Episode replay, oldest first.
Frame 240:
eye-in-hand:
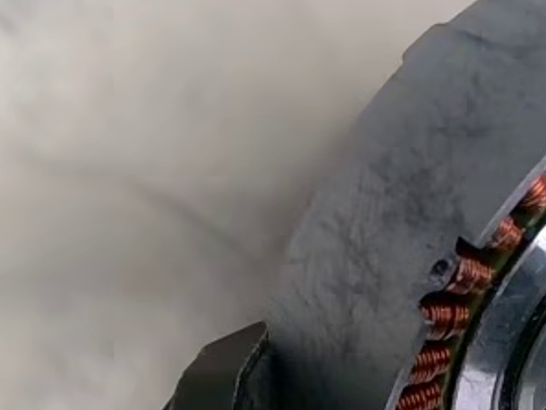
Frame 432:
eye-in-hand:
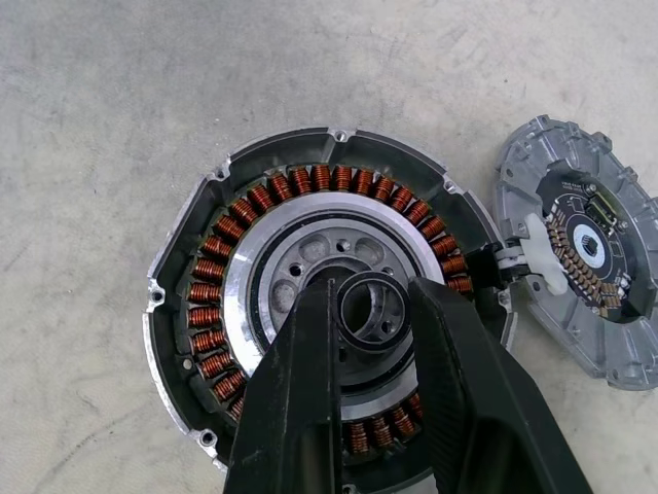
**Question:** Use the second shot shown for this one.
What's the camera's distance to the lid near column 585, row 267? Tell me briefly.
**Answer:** It's about 11.6 cm away.

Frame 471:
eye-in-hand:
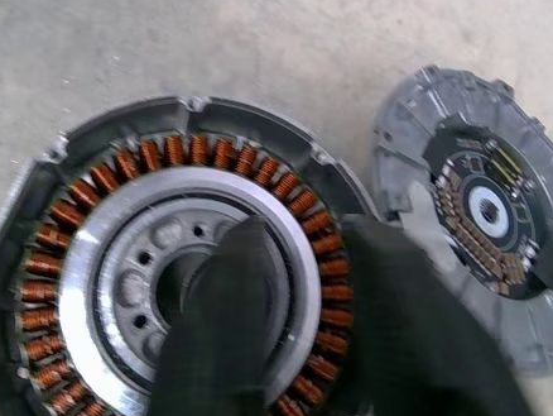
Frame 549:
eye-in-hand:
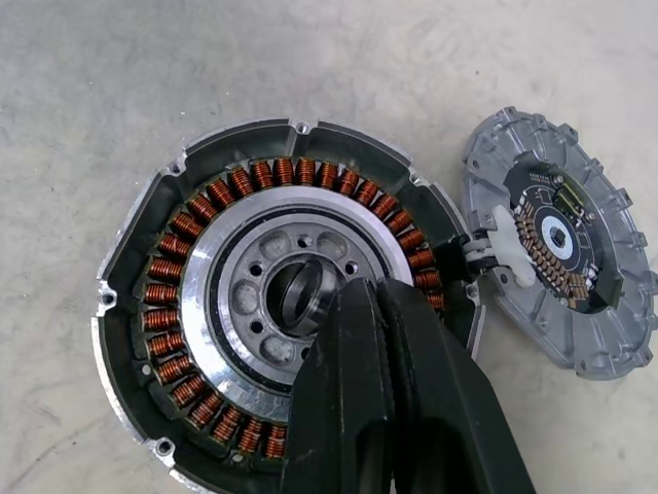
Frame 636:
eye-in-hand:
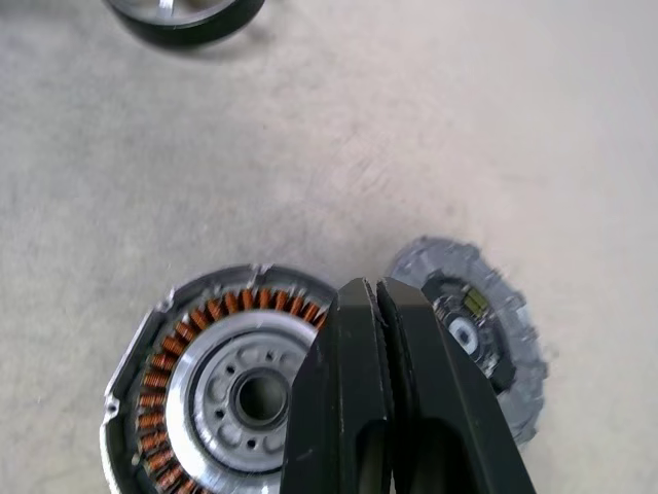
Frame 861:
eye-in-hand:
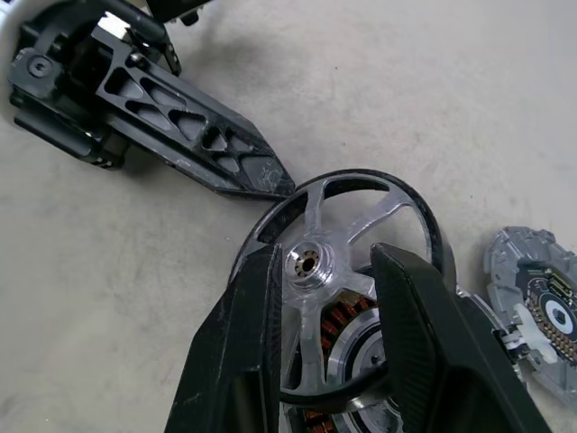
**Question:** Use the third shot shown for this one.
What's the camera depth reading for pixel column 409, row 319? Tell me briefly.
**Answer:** It's 6.8 cm away.

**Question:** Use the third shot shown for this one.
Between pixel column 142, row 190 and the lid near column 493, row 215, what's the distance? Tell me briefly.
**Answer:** About 8.9 cm apart.

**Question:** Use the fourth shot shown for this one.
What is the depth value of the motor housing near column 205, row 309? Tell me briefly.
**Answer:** Approximately 9.0 cm.

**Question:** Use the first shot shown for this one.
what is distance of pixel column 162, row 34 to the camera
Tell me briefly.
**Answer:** 10.0 cm.

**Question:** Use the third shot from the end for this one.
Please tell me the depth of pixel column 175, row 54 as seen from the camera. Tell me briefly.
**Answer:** About 12.0 cm.

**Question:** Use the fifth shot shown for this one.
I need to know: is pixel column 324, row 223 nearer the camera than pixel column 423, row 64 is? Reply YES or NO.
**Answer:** YES

